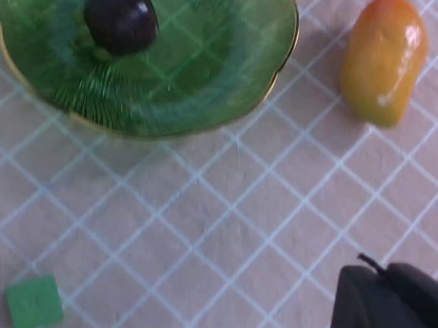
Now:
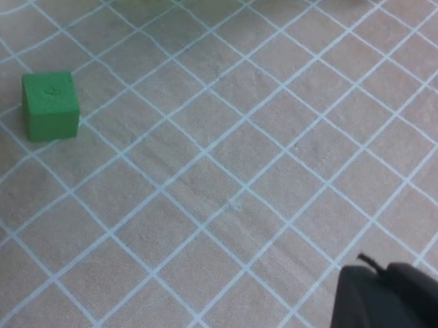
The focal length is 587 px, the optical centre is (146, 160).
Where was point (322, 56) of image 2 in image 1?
[310, 200]
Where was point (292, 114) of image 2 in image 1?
[277, 273]
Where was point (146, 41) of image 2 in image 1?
[131, 194]
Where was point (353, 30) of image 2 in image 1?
[344, 163]
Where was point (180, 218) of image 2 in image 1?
out of view
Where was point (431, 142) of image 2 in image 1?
hidden
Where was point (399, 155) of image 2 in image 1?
hidden
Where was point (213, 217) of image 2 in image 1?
out of view
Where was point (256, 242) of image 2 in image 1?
out of view
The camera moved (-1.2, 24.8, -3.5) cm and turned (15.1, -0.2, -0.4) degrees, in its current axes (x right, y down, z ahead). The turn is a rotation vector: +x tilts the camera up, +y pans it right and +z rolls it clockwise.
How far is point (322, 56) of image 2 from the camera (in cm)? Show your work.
Same point in image 1: (310, 200)
Lens distortion: small
With the camera's turn undone = (310, 200) rotated by (-15.1, 0.2, 0.4) degrees = (321, 363)
Parallax in y = 363 - 56 = 307 px
Pixels from centre = 363 - 160 = 203 px
Depth = (focal length · move down - pixels from centre · move ahead) / parallax = (587 · 24.8 - 203 · (-3.5)) / 307 = (14557.6 - (-710.5)) / 307 = 15268.1 / 307 = 49.7 cm
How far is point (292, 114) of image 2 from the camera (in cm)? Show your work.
Same point in image 1: (277, 273)
Lens distortion: small
With the camera's turn undone = (277, 273) rotated by (-15.1, 0.2, 0.4) degrees = (290, 447)
Parallax in y = 447 - 114 = 333 px
Pixels from centre = 447 - 160 = 287 px
Depth = (focal length · move down - pixels from centre · move ahead) / parallax = (587 · 24.8 - 287 · (-3.5)) / 333 = (14557.6 - (-1004.5)) / 333 = 15562.1 / 333 = 46.7 cm
